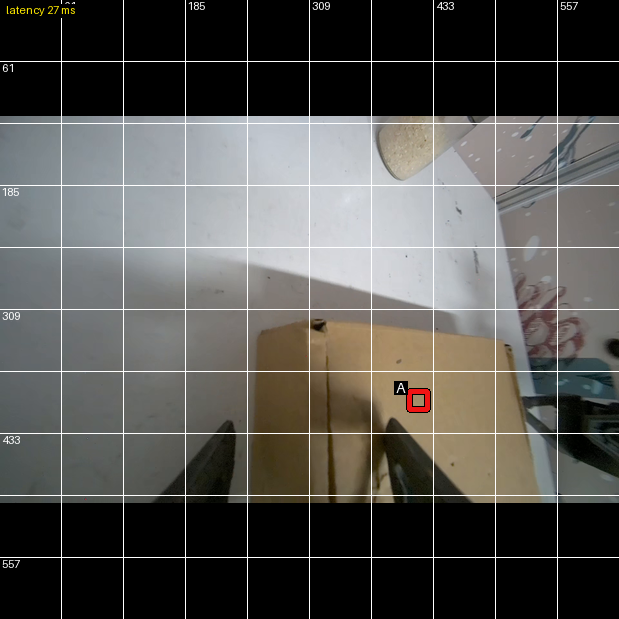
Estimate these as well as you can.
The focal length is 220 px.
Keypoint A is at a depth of 119 mm.
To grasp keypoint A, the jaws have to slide right.
